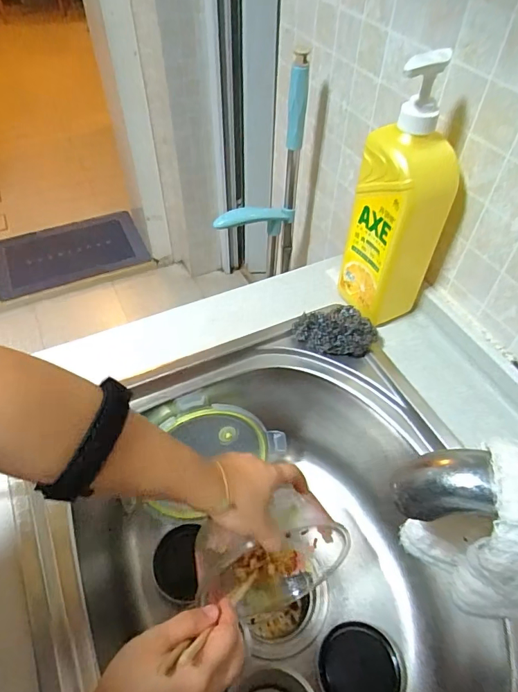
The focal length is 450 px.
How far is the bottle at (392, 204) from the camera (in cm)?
50.4
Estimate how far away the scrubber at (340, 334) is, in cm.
54.2
